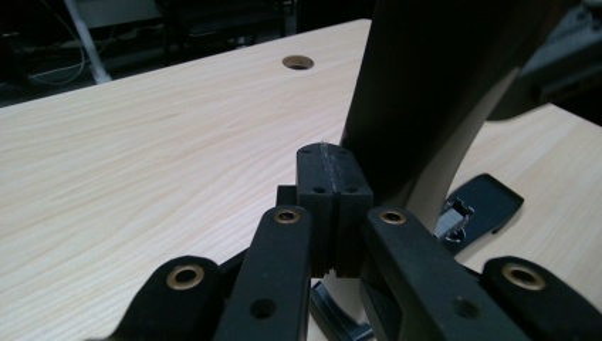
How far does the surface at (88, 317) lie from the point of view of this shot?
8.2 inches
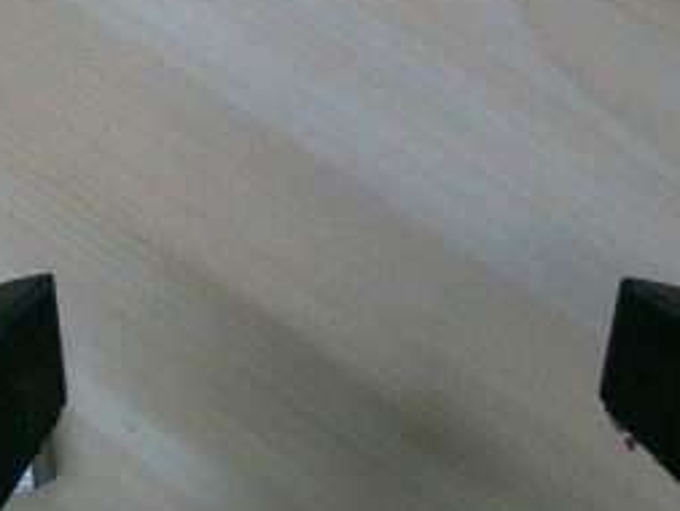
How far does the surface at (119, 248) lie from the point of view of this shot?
5.3 inches
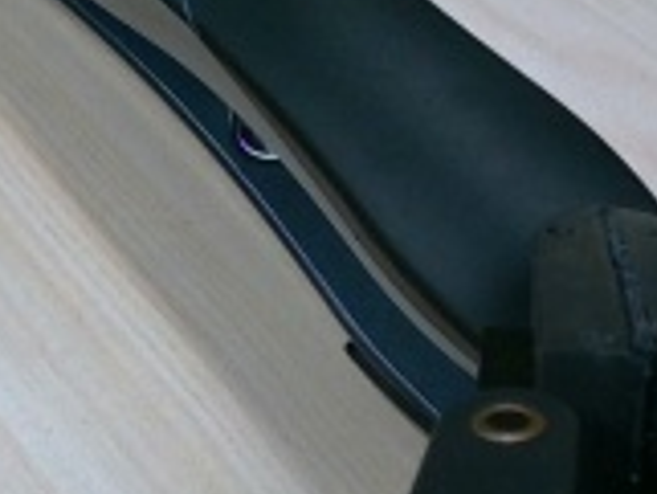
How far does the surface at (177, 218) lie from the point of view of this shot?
8.5 inches
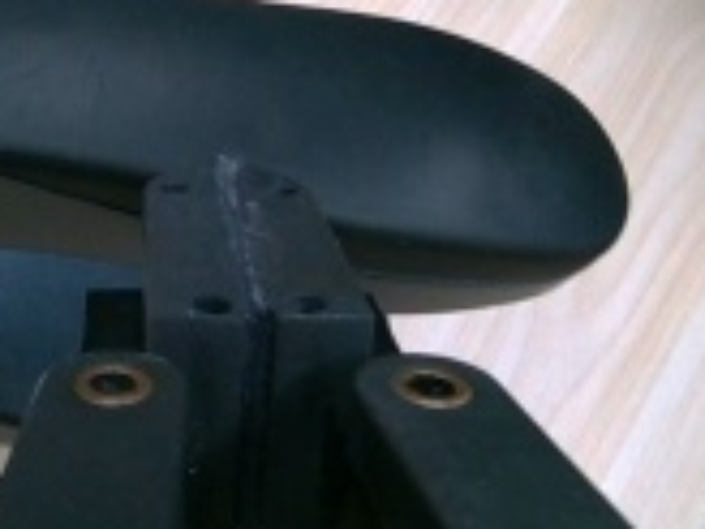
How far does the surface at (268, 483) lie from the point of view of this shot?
3.4 inches
